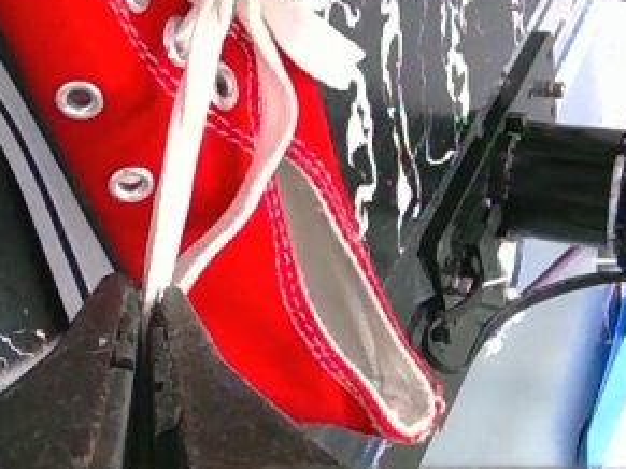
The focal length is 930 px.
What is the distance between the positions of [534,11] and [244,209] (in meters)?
0.430

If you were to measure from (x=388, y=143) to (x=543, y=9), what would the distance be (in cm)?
23.0

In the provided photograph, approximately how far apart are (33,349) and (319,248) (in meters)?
0.071

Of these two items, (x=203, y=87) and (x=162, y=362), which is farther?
(x=203, y=87)

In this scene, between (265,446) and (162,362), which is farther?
(162,362)

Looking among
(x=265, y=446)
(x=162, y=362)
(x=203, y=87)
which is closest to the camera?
(x=265, y=446)

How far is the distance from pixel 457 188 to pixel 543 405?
1.034 feet

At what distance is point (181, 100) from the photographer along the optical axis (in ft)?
0.495

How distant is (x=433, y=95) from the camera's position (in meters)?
0.429

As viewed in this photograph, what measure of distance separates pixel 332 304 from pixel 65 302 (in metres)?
0.062

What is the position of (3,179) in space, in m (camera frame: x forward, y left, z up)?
(0.195, 0.068, 0.012)

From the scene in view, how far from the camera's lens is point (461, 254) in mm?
478

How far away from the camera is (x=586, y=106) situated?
708mm

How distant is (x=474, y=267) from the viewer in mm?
486

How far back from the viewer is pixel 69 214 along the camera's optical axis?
194 mm

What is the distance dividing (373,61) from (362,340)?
0.567ft

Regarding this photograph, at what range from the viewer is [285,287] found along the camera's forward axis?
7.72 inches

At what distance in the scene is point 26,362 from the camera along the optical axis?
0.692ft

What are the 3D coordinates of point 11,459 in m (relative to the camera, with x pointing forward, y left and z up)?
(0.076, 0.025, -0.019)

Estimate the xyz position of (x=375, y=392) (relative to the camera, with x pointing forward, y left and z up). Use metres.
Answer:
(0.220, -0.013, -0.036)

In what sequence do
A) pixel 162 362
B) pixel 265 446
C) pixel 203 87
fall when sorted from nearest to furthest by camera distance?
pixel 265 446 < pixel 162 362 < pixel 203 87

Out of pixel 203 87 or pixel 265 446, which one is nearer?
pixel 265 446

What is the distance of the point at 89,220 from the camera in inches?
6.96
